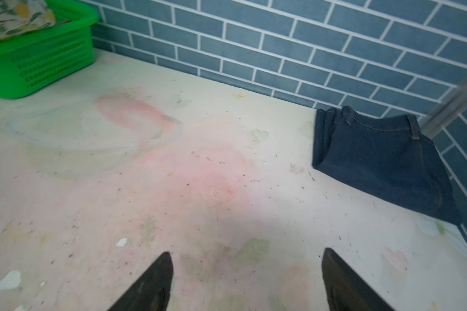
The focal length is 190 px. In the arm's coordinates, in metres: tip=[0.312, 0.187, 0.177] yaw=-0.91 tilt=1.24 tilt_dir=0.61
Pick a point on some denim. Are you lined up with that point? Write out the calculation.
Denim: at (378, 155)
Where the gripper would land if lowered straight down: (219, 304)
Error right in the image: about 0.297 m
Error up in the image: about 0.232 m
Image right, in the arm's axes = (cos(yaw), sin(yaw)) = (cos(-0.91), sin(-0.91)) = (0.614, -0.790)
Image up, in the arm's axes = (-sin(yaw), cos(yaw)) = (0.790, 0.614)
Move = error right * image right + error up * image up = 0.297 * (0.614, -0.790) + 0.232 * (0.790, 0.614) = (0.366, -0.092) m
Target = tip + move = (0.312, 0.187) + (0.366, -0.092) = (0.678, 0.095) m
Length of the move = sqrt(0.366^2 + (-0.092)^2) = 0.377 m
Lined up (within 0.02 m)? 0.377 >= 0.02, so no
